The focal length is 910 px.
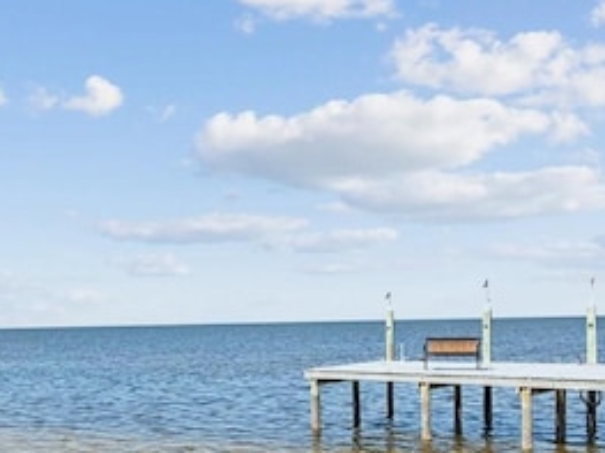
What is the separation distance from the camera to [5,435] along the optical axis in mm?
24774

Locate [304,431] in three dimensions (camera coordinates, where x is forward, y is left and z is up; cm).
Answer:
(2648, -5, -606)

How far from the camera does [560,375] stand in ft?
71.4

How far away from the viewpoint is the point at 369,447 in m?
23.1

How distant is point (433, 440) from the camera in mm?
24425

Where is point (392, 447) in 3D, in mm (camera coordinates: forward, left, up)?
(23175, -2270, -5685)

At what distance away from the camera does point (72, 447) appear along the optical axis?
73.4ft

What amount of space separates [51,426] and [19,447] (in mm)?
5143

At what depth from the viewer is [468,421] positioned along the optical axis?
28672 mm

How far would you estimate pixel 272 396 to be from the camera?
3945 cm

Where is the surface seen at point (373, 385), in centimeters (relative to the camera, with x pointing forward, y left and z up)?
(4629, -357, -816)

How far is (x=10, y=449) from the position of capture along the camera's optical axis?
21784 millimetres

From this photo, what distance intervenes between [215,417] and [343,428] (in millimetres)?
5491

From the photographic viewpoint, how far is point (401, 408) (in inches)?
1316
